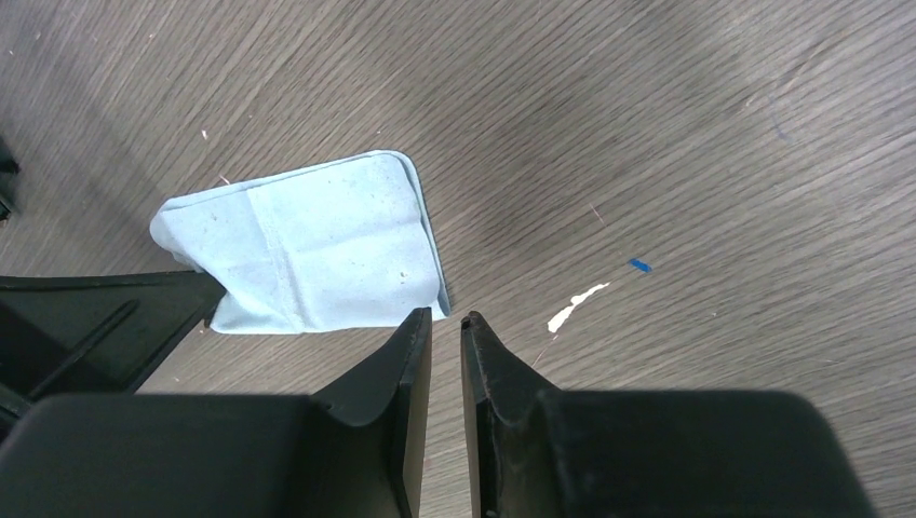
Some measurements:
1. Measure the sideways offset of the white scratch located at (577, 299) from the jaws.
right: 1.9 in
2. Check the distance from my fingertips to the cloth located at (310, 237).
3.0 in
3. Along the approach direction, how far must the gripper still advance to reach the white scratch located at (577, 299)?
0.6 in
